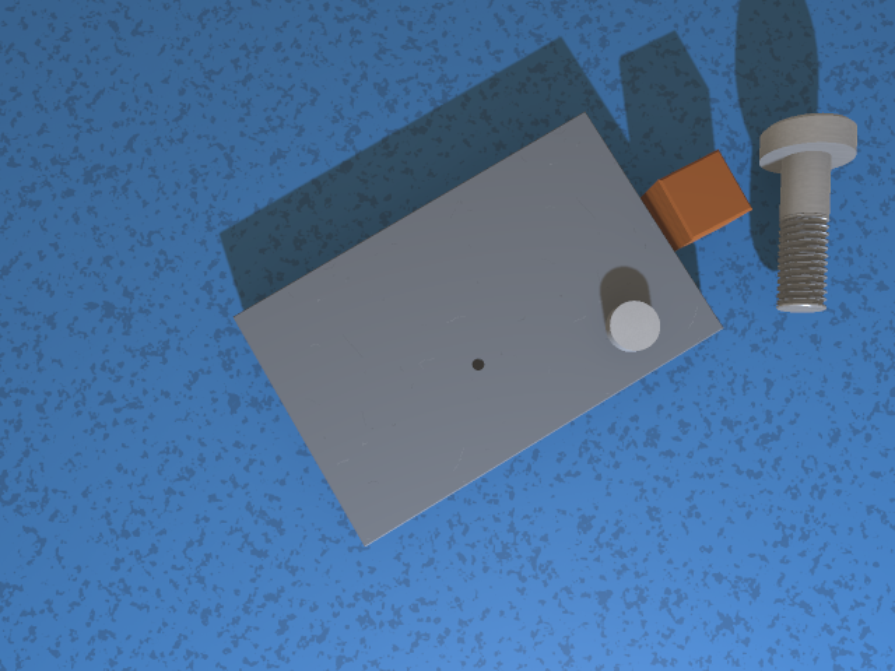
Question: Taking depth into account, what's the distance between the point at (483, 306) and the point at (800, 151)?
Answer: About 6.1 in

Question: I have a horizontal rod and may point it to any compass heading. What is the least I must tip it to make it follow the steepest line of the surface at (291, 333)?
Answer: About 0°

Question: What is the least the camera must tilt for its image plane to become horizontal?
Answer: About 5°

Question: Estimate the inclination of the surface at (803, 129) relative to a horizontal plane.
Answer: About 34°

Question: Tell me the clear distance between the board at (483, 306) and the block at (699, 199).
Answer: About 0.2 in

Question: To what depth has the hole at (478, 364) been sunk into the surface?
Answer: About 0.4 in

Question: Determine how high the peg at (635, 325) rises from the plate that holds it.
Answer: About 0.3 in

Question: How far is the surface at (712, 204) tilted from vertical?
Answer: About 90°

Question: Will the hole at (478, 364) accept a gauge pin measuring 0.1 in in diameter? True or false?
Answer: True

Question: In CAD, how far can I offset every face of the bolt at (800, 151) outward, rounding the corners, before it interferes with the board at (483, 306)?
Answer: About 1.0 in

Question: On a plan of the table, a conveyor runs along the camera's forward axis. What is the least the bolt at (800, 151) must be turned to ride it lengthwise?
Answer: About 4°

